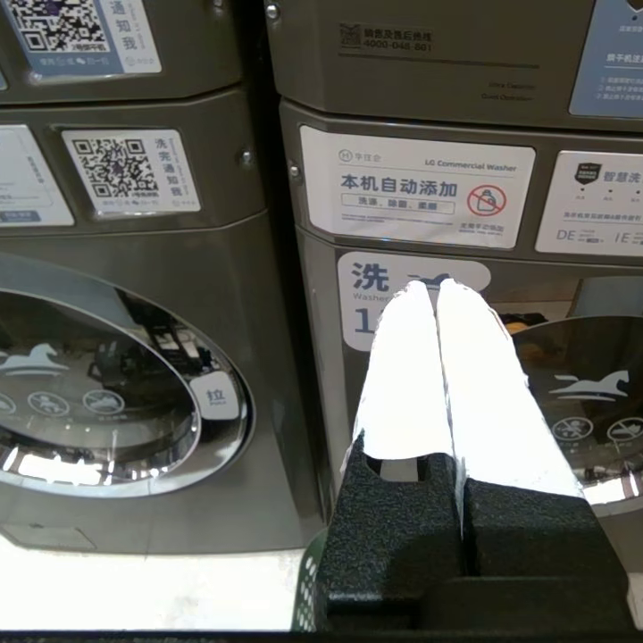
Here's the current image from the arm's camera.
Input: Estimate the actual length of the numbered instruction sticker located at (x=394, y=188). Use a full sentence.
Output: From one end to the other, the numbered instruction sticker located at (x=394, y=188) is roughly 190 millimetres.
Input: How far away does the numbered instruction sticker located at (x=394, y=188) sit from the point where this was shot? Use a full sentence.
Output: The camera sees the numbered instruction sticker located at (x=394, y=188) at a depth of 501 millimetres.
